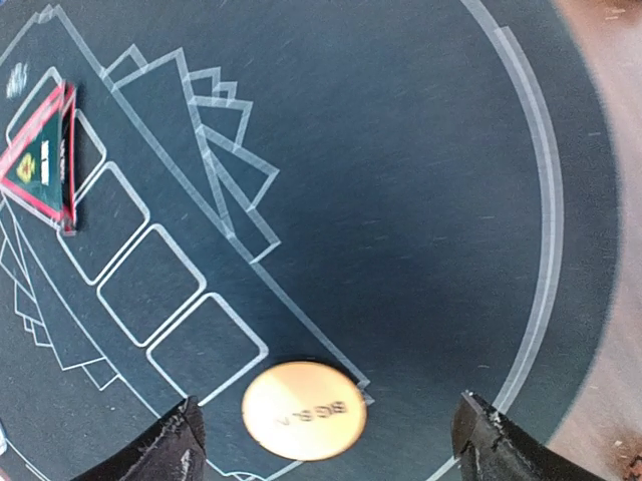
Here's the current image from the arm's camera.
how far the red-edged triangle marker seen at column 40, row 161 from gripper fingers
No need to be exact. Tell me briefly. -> 16 cm from the fingertips.
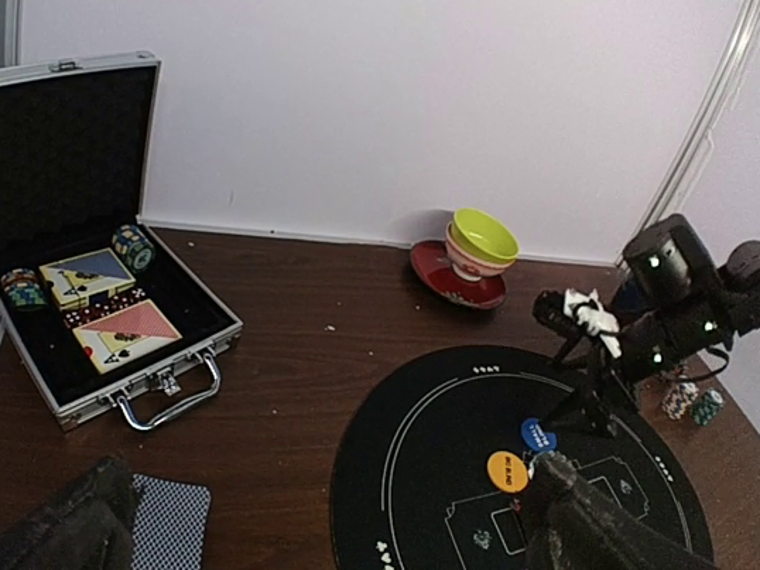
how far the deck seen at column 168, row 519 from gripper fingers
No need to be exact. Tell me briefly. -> 28 cm from the fingertips.
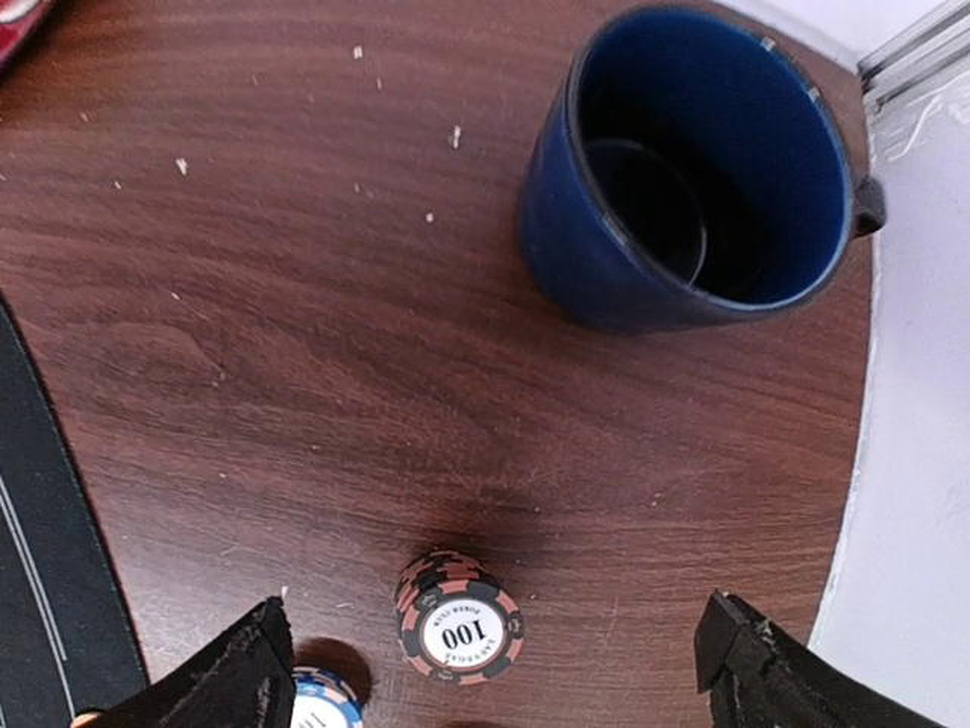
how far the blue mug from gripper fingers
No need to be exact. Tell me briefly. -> 17 cm from the fingertips.
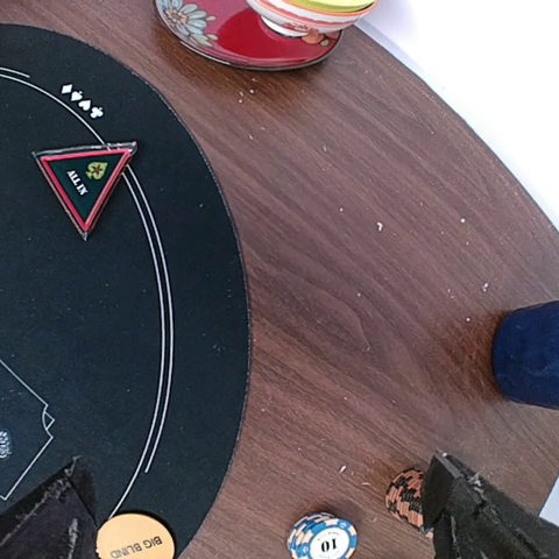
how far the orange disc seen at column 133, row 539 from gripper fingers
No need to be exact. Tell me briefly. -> 17 cm from the fingertips.
